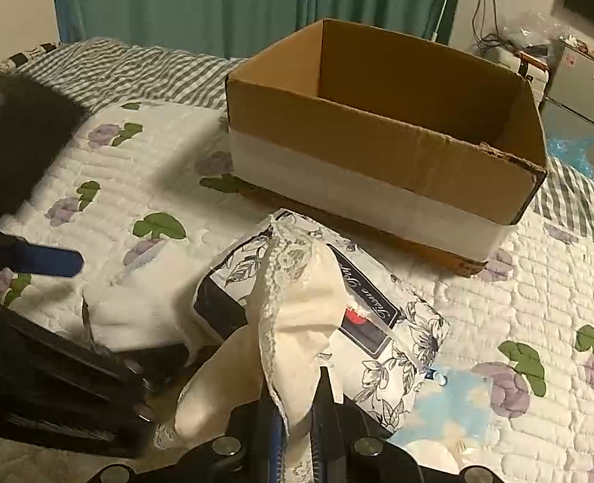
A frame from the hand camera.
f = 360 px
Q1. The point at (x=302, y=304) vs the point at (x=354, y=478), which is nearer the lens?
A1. The point at (x=354, y=478).

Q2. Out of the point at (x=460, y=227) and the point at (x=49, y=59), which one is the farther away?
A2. The point at (x=49, y=59).

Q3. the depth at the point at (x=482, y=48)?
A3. Around 1.584 metres.

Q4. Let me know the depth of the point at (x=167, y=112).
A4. Around 0.404 metres.

